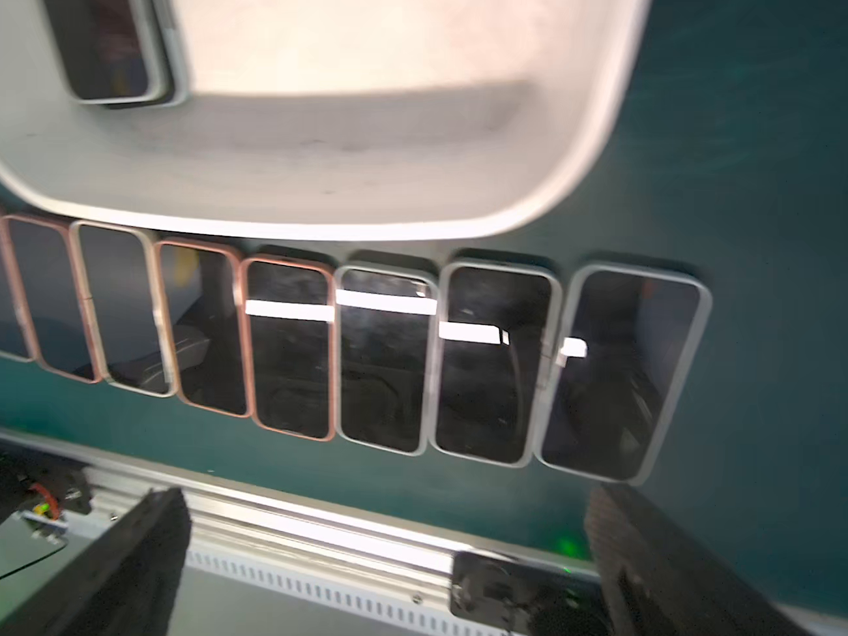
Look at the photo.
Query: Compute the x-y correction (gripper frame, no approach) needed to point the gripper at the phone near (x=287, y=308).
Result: left by 7.5 centimeters and down by 7.6 centimeters
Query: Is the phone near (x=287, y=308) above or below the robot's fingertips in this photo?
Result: above
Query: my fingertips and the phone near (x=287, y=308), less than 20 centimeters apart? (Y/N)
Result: N
